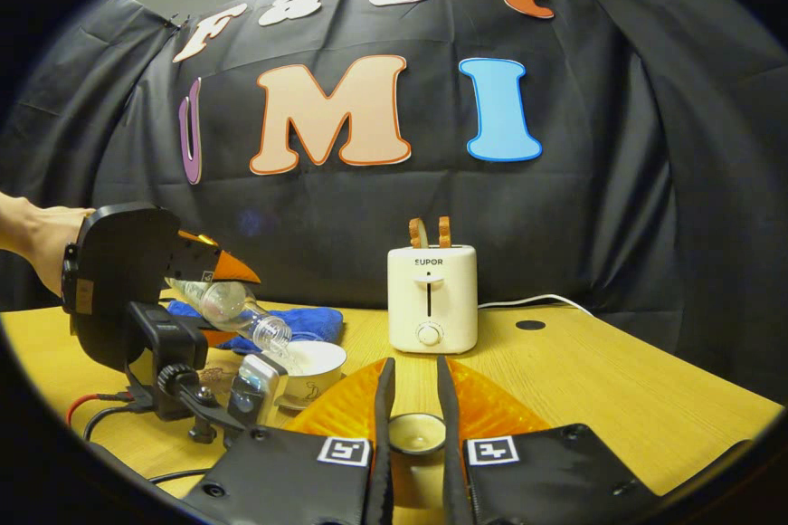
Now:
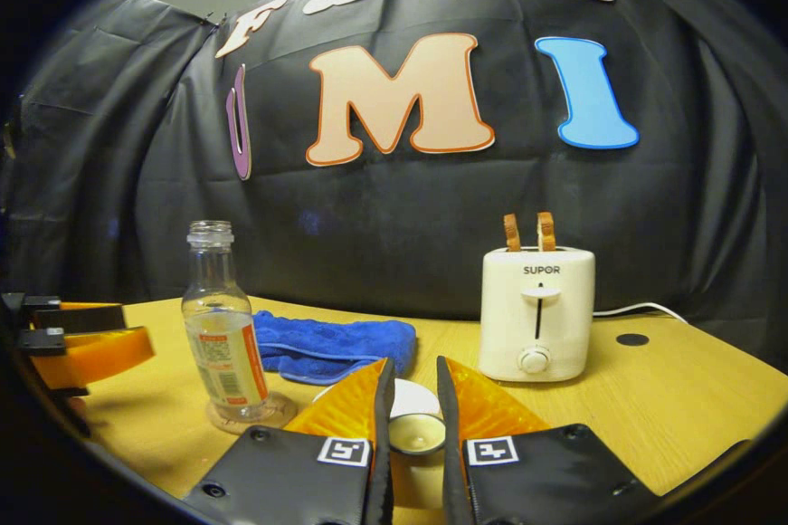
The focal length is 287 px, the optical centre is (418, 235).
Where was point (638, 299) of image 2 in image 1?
[540, 291]
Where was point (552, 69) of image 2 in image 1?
[470, 89]
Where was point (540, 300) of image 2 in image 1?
[428, 285]
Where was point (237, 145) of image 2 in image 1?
[188, 151]
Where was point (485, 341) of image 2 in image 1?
[391, 320]
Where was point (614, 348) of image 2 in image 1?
[512, 331]
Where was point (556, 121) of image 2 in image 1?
[467, 137]
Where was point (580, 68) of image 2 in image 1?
[496, 88]
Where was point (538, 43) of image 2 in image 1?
[462, 65]
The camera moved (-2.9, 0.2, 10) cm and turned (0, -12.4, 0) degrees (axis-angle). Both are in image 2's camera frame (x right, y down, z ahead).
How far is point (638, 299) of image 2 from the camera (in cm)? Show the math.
Same point in image 1: (540, 291)
Lens distortion: too large to triangulate
Estimated depth ≈ 44.5 cm
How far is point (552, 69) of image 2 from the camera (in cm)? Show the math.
Same point in image 1: (470, 89)
Lens distortion: too large to triangulate
Estimated depth ≈ 46.1 cm
